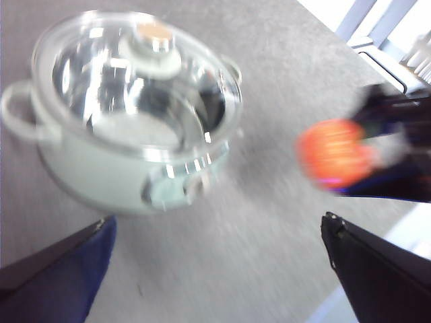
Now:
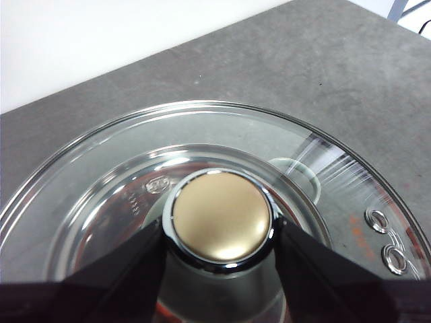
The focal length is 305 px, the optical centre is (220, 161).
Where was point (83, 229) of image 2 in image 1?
out of view
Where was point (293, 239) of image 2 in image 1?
on the gripper
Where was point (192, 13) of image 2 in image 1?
out of view
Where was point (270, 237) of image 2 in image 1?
moved
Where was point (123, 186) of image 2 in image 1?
out of view
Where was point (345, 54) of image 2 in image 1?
[287, 37]
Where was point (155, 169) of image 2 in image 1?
out of view
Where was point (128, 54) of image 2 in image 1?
out of view
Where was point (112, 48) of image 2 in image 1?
out of view
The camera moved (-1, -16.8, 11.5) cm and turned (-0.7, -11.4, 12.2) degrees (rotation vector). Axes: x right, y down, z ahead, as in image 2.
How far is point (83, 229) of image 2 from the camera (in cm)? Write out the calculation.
Same point in image 1: out of view, so can't triangulate
Estimated depth ≈ 17.5 cm
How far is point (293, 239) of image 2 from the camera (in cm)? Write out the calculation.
Same point in image 1: it moves with the camera, so can't triangulate
Estimated depth ≈ 10.3 cm
